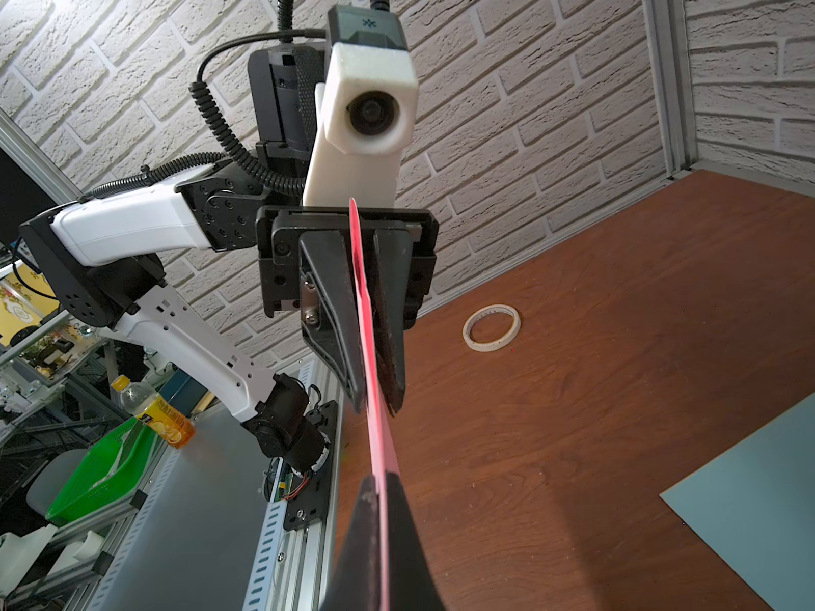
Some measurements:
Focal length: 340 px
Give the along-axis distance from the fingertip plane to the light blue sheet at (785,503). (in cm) Around 10.5 cm.
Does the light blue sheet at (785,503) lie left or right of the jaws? Right.
